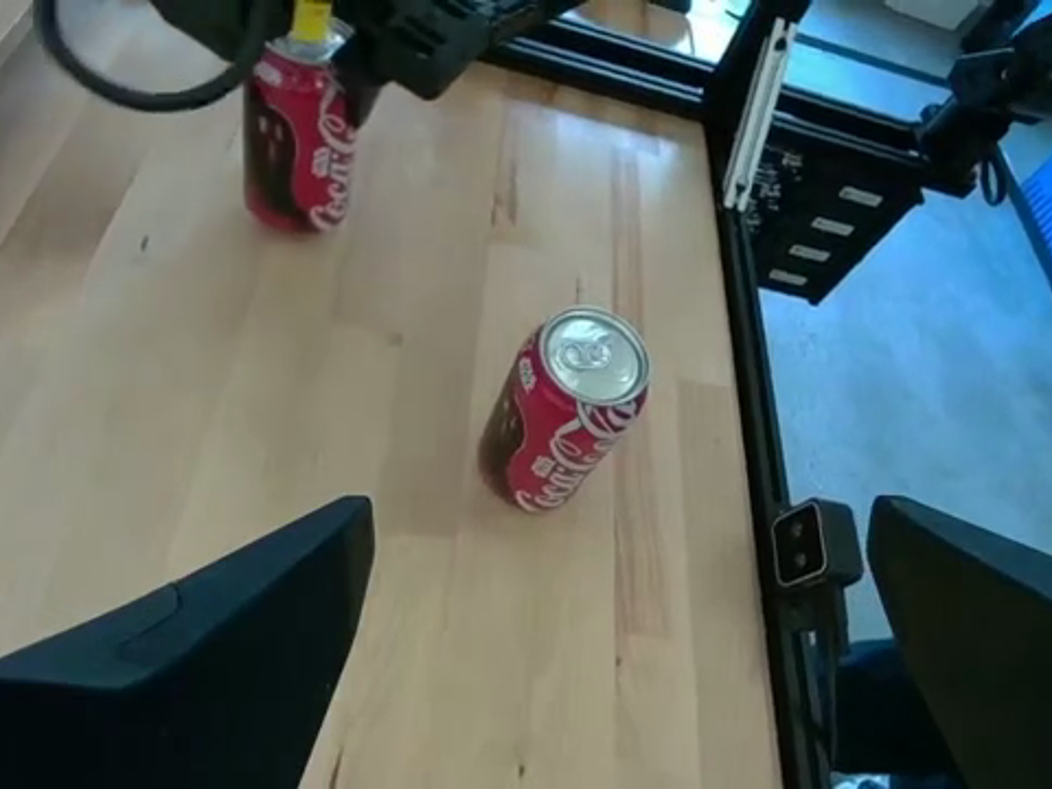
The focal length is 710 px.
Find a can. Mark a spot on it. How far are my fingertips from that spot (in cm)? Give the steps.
Where the fingertips would meet: at (613, 526), depth ≈ 11.0 cm
Can: at (573, 395), depth ≈ 32.0 cm
Forward = object depth - fingertip depth = 32.0 - 11.0 = 21.0 cm
Right of the fingertips ≈ 0.1 cm
Down from the fingertips ≈ -2.2 cm
Straight-line distance = √(forward² + right² + down²) = √(21.0² + 0.1² + (-2.2)²) = 21.1 cm
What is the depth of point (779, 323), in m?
1.767
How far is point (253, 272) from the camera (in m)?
0.446
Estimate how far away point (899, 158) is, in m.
0.696
